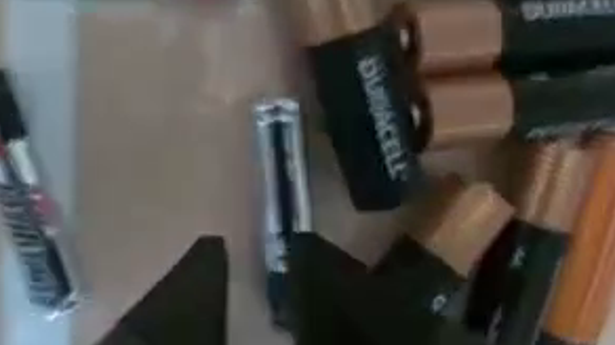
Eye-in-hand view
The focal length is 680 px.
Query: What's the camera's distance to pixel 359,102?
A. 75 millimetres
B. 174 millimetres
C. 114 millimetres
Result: C
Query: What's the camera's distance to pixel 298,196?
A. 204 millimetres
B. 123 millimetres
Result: B
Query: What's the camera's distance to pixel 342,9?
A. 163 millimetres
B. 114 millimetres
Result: B
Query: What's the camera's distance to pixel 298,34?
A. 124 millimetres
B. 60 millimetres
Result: A
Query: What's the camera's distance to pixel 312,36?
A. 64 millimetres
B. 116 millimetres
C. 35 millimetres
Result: B
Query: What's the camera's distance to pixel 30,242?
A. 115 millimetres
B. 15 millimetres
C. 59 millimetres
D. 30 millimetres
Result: A
